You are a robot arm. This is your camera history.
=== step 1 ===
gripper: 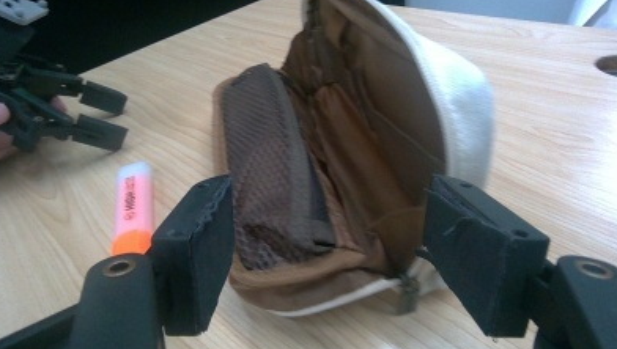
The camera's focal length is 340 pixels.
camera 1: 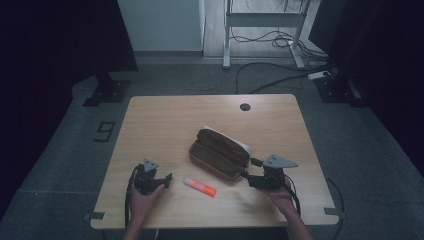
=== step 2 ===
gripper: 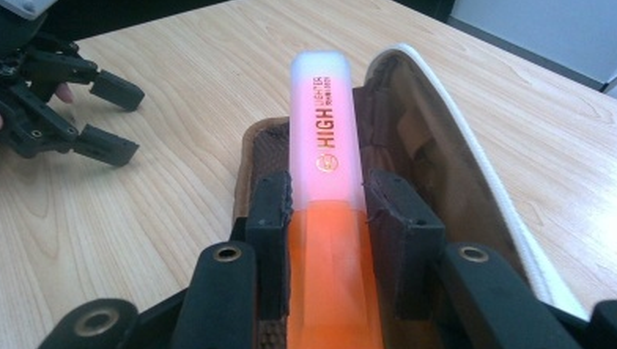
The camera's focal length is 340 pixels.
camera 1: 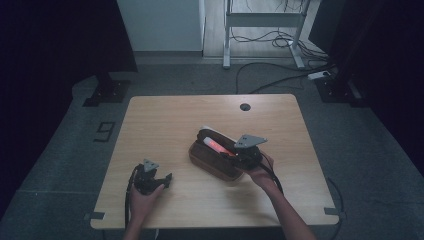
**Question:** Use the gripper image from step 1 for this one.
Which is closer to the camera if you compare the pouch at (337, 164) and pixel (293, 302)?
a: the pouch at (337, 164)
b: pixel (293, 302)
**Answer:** b

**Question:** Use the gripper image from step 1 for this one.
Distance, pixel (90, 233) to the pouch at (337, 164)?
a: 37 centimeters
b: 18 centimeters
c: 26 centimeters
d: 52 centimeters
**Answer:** b

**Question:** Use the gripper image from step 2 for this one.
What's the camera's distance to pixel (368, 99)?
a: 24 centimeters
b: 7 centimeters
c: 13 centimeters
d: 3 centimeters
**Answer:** a

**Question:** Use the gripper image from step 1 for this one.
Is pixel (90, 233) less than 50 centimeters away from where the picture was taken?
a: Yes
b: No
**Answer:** a

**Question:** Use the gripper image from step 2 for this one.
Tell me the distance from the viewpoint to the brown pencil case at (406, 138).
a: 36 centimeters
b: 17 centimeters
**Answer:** b

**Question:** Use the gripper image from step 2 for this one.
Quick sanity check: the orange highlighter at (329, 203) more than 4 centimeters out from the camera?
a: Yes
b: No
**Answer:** a

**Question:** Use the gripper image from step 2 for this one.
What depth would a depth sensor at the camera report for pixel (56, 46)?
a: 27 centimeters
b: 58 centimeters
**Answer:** a

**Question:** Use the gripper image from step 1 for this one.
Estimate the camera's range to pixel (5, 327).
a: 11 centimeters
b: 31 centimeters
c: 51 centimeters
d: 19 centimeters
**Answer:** d

